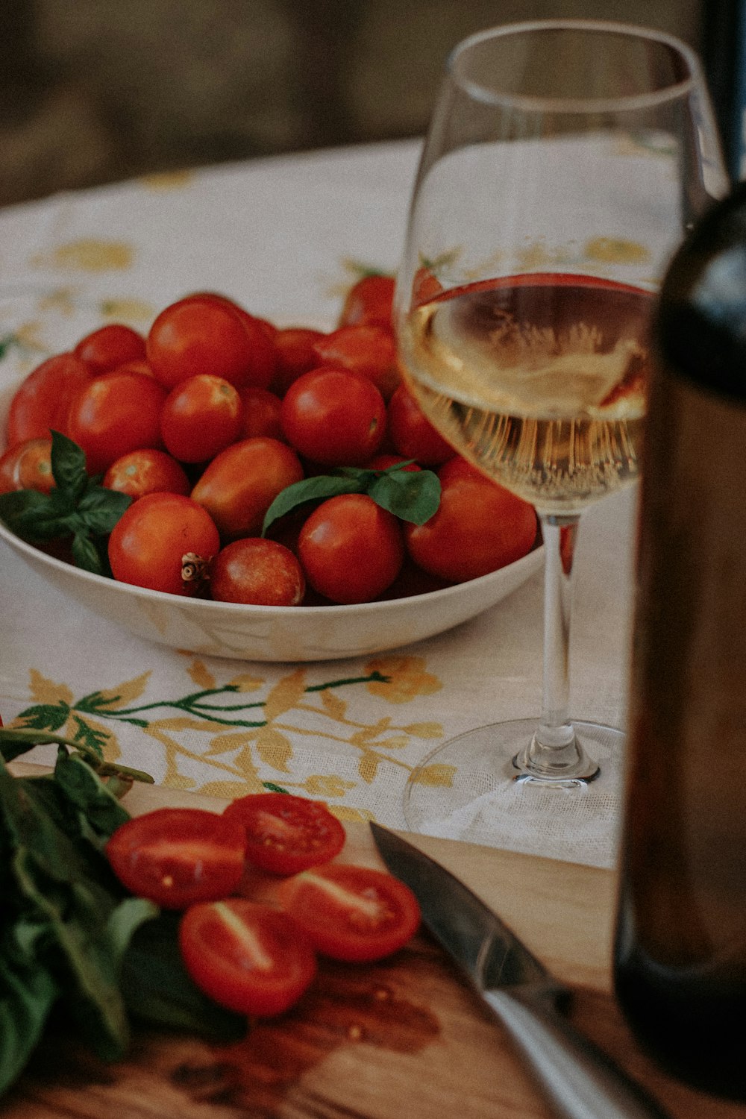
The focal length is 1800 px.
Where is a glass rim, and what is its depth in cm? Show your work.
Position in the image: (577, 102)
Opposite edges: (445, 66), (703, 73)
Apparent size = √((703 − 445)² + (73 − 66)²) = 258 px
Physical size ≈ 6.3 cm
Depth = focal length × physical size / apparent size = 1800 × 6.3 / 258 = 44.0 cm
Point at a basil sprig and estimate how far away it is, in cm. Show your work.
Position in the image: (374, 483)
Opposite edges: (273, 501), (439, 488)
Apparent size = √((439 − 273)² + (501 − 488)²) = 167 px
Physical size ≈ 5.1 cm
Depth = focal length × physical size / apparent size = 1800 × 5.1 / 167 = 55.0 cm
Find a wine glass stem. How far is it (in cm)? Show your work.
Position in the image: (557, 628)
Opposite edges: (555, 747), (559, 518)
Apparent size = √((559 − 555)² + (747 − 518)²) = 229 px
Physical size ≈ 6.4 cm
Depth = focal length × physical size / apparent size = 1800 × 6.4 / 229 = 50.3 cm
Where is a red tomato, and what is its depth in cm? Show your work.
Position in the image: (351, 911)
Opposite edges: (279, 892), (417, 926)
Apparent size = √((417 − 279)² + (926 − 892)²) = 142 px
Physical size ≈ 3.4 cm
Depth = focal length × physical size / apparent size = 1800 × 3.4 / 142 = 43.1 cm
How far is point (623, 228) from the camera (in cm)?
45.4
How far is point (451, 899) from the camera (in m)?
0.439
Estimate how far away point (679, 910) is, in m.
0.378
